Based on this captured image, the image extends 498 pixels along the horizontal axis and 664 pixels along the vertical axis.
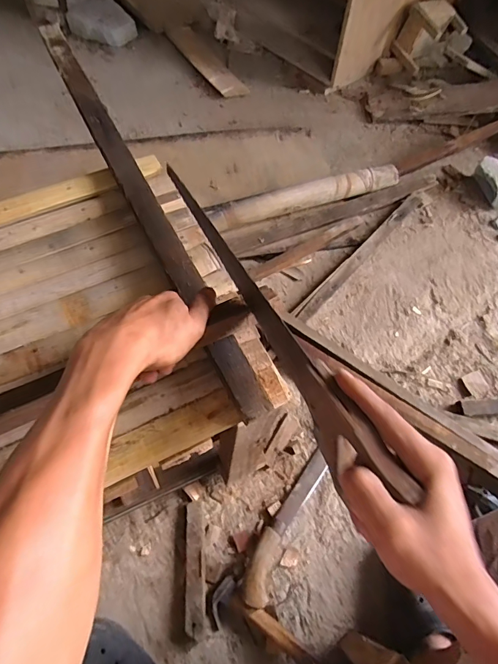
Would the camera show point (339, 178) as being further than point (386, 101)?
No

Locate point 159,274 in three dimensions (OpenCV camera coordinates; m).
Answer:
(-0.100, -0.064, 0.462)

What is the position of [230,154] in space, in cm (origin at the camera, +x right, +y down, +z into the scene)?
(-5.0, -47.8, 112.2)

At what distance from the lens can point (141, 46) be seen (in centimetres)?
141.2

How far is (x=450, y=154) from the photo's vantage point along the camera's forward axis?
115.7cm

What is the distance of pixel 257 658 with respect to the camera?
0.653 meters

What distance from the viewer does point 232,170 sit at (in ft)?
3.611

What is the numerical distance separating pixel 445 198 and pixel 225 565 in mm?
1026

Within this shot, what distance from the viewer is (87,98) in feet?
1.837

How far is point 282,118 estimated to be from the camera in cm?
127.3

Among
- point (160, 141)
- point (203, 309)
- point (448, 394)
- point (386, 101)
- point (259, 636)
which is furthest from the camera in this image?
point (386, 101)

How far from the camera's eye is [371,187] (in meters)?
1.058

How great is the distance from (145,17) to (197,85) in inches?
14.38

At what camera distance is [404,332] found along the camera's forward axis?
3.012 feet

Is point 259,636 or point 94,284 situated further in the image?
point 259,636

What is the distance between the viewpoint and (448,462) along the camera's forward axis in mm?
269

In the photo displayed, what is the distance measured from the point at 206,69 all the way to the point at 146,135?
335 millimetres

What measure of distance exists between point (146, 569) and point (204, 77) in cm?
134.9

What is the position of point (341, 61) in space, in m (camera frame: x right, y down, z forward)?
(0.271, -0.798, 1.226)

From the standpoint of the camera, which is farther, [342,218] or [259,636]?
[342,218]

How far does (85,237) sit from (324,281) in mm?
598

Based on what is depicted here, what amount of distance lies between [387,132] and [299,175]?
1.119 ft

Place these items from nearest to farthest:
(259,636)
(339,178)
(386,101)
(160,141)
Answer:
(259,636) < (339,178) < (160,141) < (386,101)
